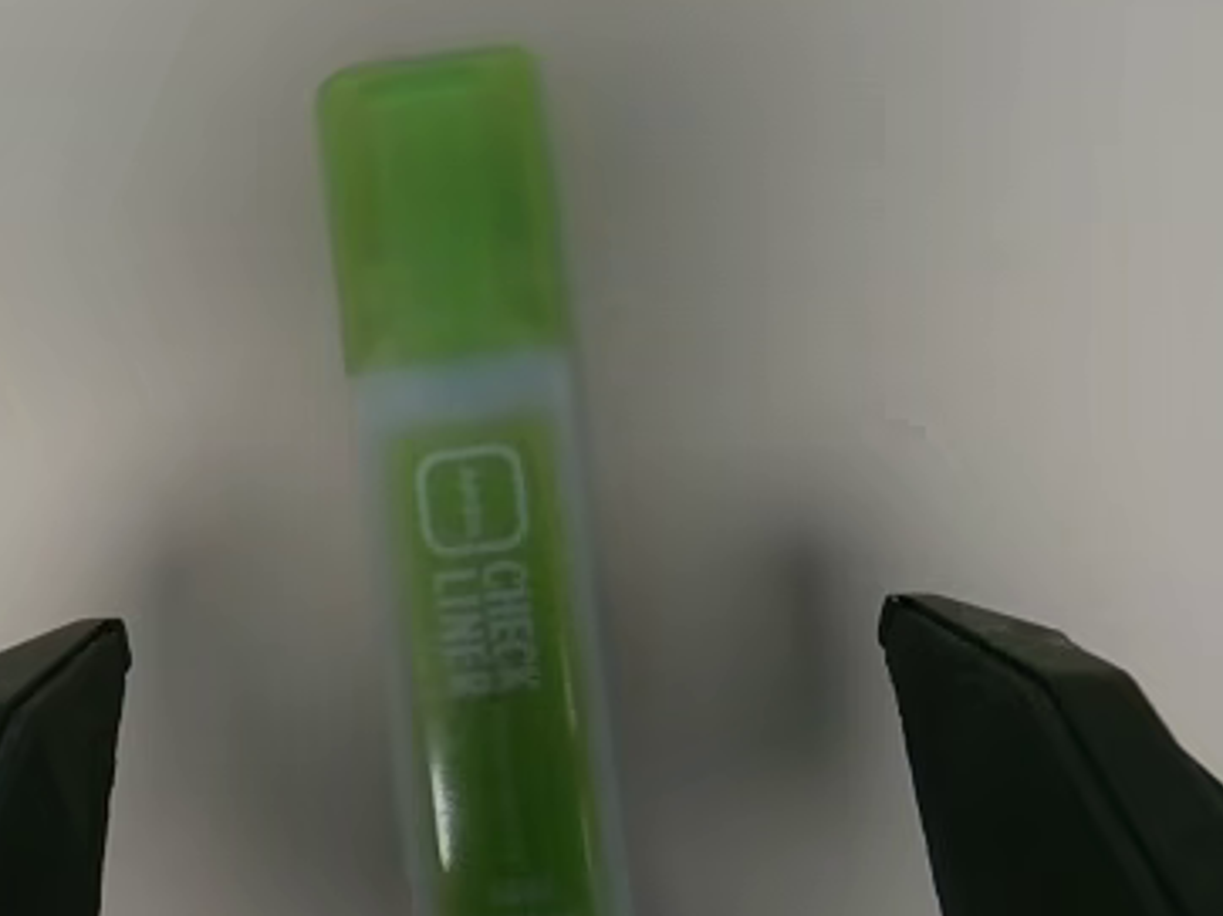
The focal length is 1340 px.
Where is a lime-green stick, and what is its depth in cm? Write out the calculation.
Location: (488, 677)
Endpoints: (389, 560), (587, 538)
Apparent size = √((587 − 389)² + (560 − 538)²) = 199 px
Actual size ≈ 2.1 cm
Distance = focal length × actual size / apparent size = 1340 × 2.1 / 199 = 14.1 cm
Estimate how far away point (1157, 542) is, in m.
0.144
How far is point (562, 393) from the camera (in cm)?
14.2
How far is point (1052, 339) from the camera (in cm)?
14.4
